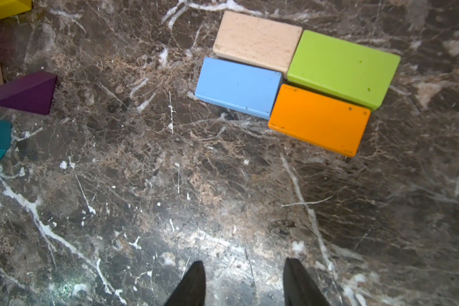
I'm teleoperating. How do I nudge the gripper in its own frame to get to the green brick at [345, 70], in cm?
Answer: Measured from the fingertips in gripper coordinates, the green brick at [345, 70] lies 6.2 centimeters right, 7.7 centimeters up and 7.2 centimeters forward.
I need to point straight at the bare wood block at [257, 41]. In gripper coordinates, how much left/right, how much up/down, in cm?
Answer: To center the bare wood block at [257, 41] on the tool axis, the gripper moves 0.7 centimeters right and 9.3 centimeters up.
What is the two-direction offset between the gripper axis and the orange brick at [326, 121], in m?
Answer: The in-plane displacement from the gripper axis to the orange brick at [326, 121] amounts to 0.051 meters right and 0.050 meters up.
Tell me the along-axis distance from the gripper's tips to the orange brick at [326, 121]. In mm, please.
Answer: Around 61 millimeters to go.
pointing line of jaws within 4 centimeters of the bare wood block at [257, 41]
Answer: No.
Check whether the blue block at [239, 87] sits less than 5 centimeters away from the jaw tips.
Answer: No.
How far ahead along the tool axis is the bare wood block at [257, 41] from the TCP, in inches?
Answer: Around 3.8 inches forward.
